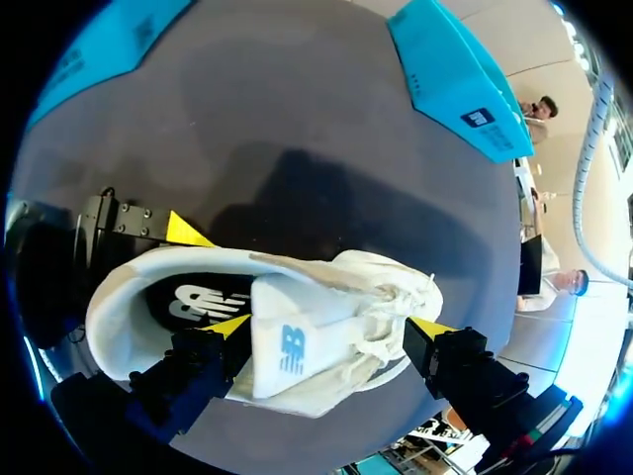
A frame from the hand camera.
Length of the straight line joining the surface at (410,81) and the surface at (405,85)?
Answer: It comes to 1.5 centimetres.
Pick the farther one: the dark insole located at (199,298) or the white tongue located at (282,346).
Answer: That would be the dark insole.
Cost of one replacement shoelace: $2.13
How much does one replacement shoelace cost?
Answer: One replacement shoelace costs $2.13.
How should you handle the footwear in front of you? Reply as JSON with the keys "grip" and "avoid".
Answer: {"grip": "hold the sides gently but firmly", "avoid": "snagging the laces or crushing the heel"}
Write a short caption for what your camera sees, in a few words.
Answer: Robot grippers around a white sneaker
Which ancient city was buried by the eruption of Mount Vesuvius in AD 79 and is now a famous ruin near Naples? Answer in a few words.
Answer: Pompeii
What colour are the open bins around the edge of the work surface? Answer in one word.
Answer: Blue
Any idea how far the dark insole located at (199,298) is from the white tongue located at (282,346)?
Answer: ~7.9 centimetres
